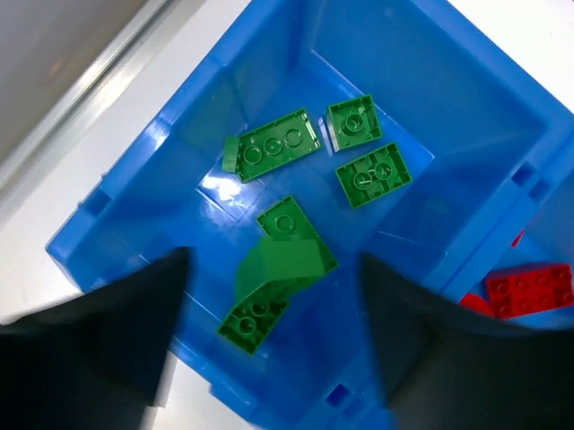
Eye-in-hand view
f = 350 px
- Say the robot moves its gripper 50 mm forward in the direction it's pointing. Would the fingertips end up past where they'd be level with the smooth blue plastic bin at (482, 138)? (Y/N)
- N
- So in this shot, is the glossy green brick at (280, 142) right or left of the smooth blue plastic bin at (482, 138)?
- Left
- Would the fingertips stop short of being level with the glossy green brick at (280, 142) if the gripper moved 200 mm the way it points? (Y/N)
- N
